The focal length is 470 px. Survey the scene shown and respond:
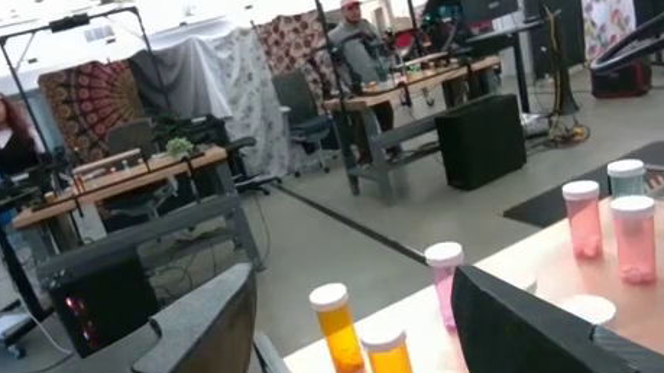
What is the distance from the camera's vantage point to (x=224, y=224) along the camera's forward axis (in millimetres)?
3242

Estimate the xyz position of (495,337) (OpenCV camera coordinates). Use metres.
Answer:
(0.030, 0.028, 0.086)

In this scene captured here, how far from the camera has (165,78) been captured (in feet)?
14.46

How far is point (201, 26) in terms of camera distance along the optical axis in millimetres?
4793

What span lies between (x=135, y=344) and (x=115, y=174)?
2.93m

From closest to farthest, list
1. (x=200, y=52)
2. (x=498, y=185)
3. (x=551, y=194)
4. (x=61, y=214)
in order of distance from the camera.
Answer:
(x=61, y=214) < (x=551, y=194) < (x=498, y=185) < (x=200, y=52)

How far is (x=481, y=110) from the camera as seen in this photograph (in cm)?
336.9

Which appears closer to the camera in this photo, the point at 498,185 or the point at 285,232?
the point at 498,185

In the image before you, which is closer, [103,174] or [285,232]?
[103,174]

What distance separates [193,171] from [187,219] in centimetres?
29.1

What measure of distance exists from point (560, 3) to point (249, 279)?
5413 millimetres

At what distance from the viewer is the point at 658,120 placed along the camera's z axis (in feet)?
12.06

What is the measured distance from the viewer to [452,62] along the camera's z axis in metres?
3.76

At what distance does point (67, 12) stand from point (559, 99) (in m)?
4.67

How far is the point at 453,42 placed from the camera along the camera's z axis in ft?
12.58

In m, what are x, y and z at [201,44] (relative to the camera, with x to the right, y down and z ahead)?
(-1.219, -1.327, 4.394)

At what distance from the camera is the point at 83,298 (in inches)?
88.58

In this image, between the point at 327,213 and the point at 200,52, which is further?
the point at 200,52

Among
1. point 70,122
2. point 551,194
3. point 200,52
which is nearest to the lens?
point 551,194

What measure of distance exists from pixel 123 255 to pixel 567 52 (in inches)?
178.98

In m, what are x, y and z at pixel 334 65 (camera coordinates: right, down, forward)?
(0.018, -0.905, 3.568)

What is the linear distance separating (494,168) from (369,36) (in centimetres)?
135.0

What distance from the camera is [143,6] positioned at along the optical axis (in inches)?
180.88
